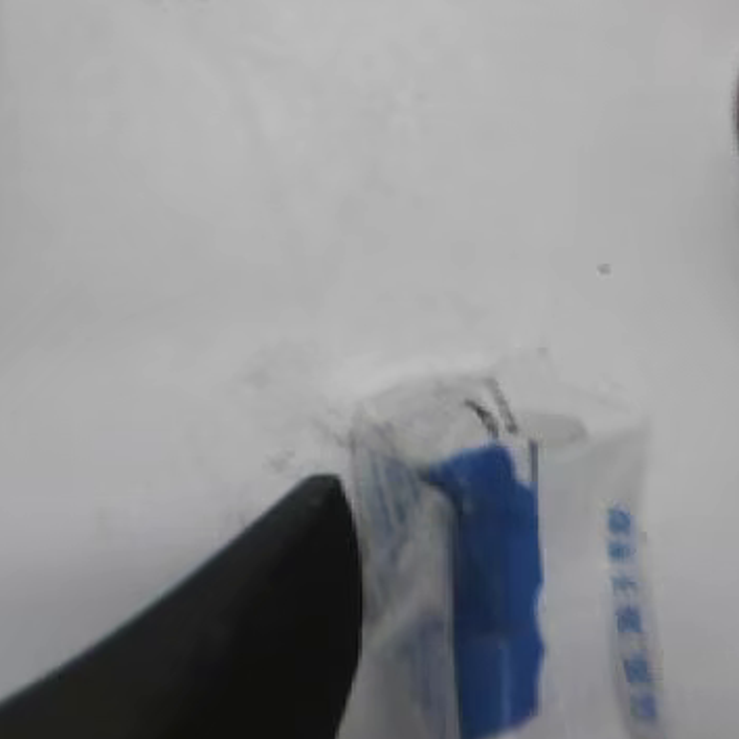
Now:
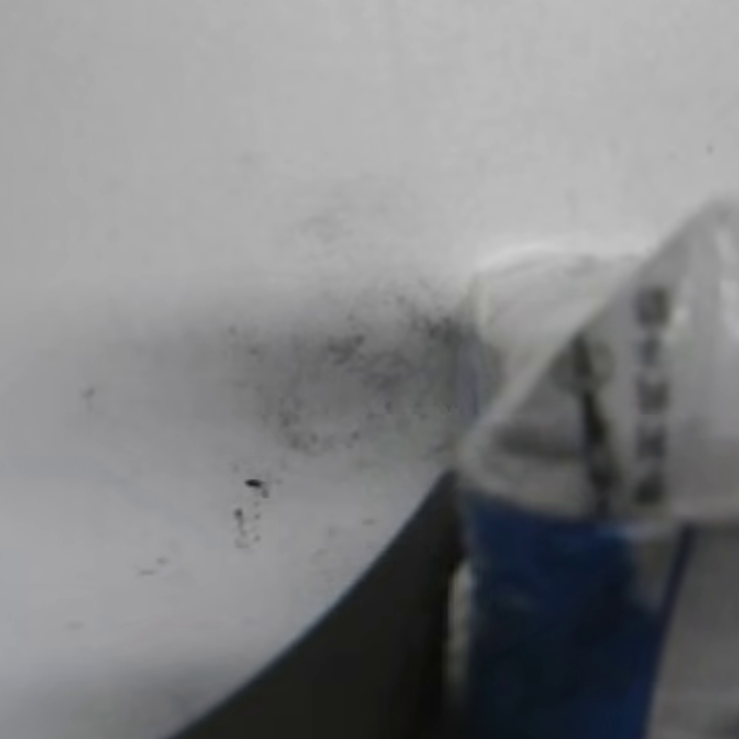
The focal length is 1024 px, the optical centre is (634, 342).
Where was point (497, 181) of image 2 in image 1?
[373, 336]
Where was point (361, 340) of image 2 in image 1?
[290, 455]
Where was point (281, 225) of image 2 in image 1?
[229, 383]
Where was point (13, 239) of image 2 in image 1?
[47, 415]
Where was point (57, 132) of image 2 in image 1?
[74, 341]
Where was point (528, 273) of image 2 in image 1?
[401, 394]
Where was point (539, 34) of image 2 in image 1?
[390, 240]
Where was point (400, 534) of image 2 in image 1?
on the gripper
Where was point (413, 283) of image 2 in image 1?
[322, 411]
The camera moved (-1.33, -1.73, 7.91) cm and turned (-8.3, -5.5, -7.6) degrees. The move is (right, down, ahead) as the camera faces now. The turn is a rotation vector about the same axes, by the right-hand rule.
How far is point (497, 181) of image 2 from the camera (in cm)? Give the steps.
Same point in image 1: (373, 336)
Lens distortion: small
Corrected for the turn = (373, 336) rotated by (8.3, 5.5, 7.6) degrees = (485, 160)
Disparity in y = 160 - 181 = -21 px
Pixels from centre = 160 - 342 = -182 px
Depth = (focal length · move down - pixels from centre · move ahead) / disparity = (1024 · (-1.73) - (-182) · 7.91) / (-21) = (-1771.52 - (-1439.62)) / (-21) = -331.9 / (-21) = 15.8 cm
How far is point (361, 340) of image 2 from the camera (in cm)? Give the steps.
Same point in image 1: (290, 455)
Lens distortion: small
Corrected for the turn = (290, 455) rotated by (8.3, 5.5, 7.6) degrees = (395, 267)
Disparity in y = 267 - 340 = -73 px
Pixels from centre = 267 - 342 = -75 px
Depth = (focal length · move down - pixels from centre · move ahead) / disparity = (1024 · (-1.73) - (-75) · 7.91) / (-73) = (-1771.52 - (-593.25)) / (-73) = -1178.27 / (-73) = 16.1 cm
